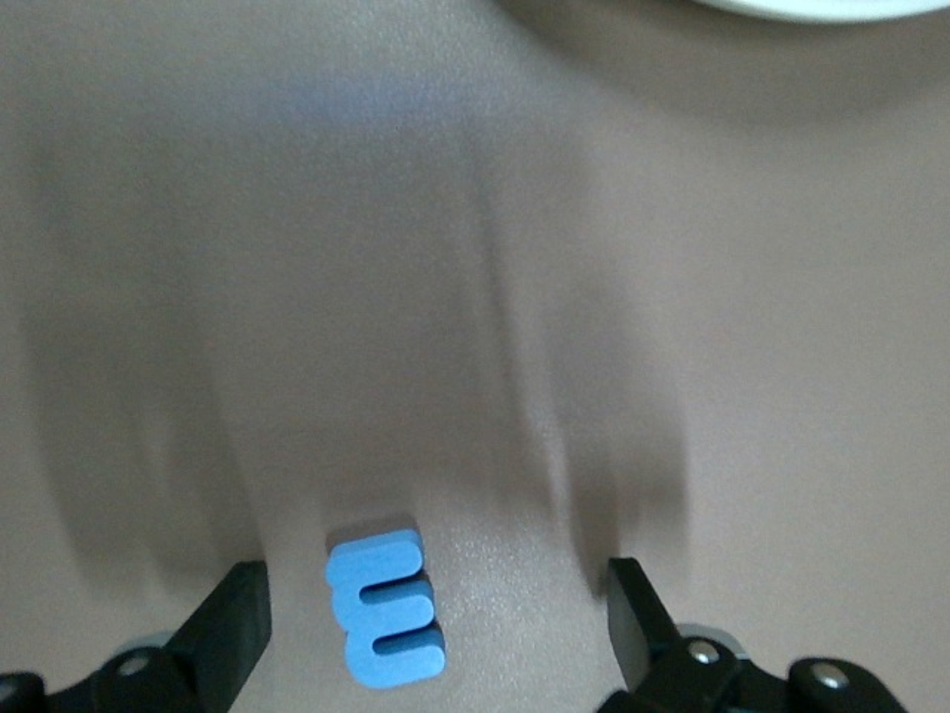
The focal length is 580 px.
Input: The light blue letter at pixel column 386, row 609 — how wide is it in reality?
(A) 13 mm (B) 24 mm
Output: (B) 24 mm
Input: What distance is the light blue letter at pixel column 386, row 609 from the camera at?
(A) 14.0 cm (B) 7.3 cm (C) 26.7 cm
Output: (A) 14.0 cm
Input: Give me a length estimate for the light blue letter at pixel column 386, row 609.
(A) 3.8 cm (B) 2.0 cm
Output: (A) 3.8 cm
